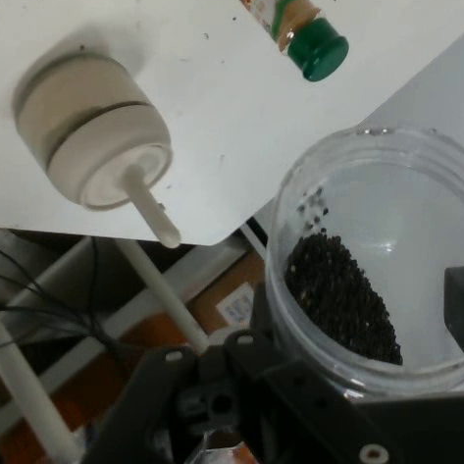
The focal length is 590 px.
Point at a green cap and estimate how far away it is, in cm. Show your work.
Pixel: (318, 49)
Endpoints: (298, 31), (335, 68)
Size in the image = sqrt((335 - 298)^2 + (68 - 31)^2) = 52 px
Actual size ≈ 3.5 cm
Depth = focal length * actual size / size in the image = 590 * 3.5 / 52 = 39.7 cm
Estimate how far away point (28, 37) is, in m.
0.350
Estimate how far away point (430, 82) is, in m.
1.102
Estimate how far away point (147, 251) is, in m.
1.502
